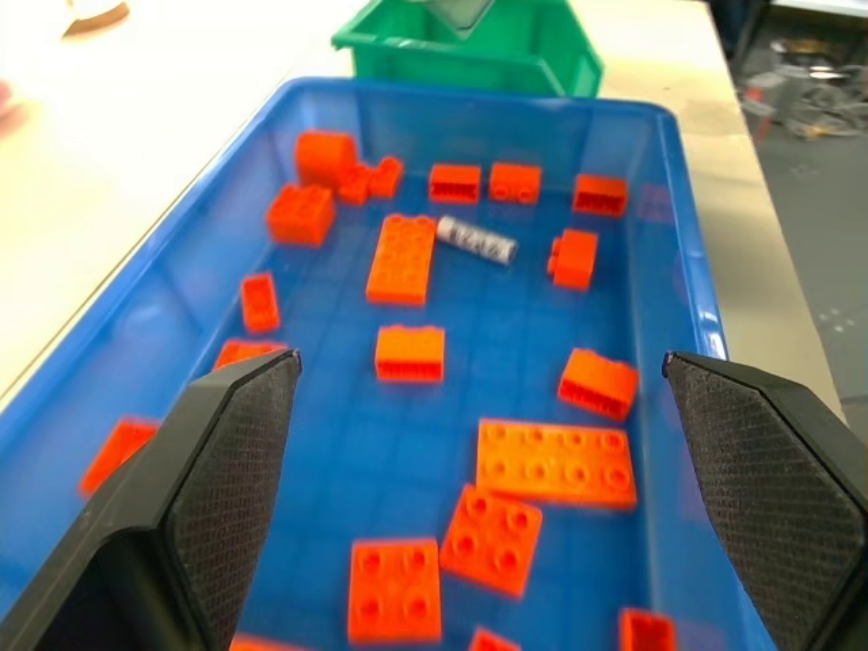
- Need depth of the long orange brick seen at [402, 257] from the camera. Use a full sentence.
- The photo places the long orange brick seen at [402, 257] at a depth of 11.4 inches.
- Let's figure out how wide the long orange brick seen at [402, 257] is. Use a full sentence.
- To fit around the long orange brick seen at [402, 257], the fingers should spread 1.2 inches.
- If I'm looking through this camera, how far away is the blue bin seen at [684, 271]? Use a full sentence.
- The blue bin seen at [684, 271] lies at roughly 8.5 inches from the camera.
